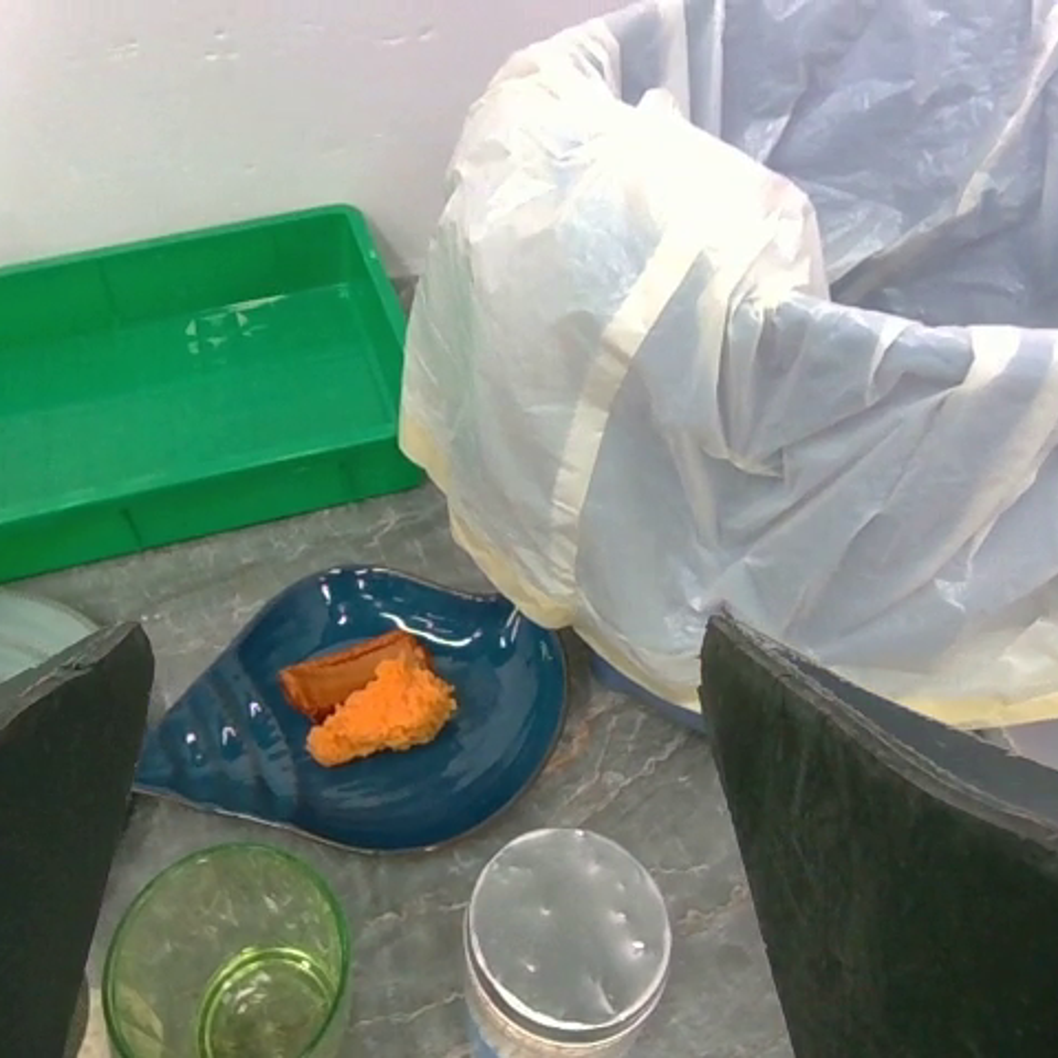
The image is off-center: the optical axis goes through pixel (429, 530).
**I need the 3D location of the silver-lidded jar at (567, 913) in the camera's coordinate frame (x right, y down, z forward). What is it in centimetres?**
(3.9, 10.8, 26.9)

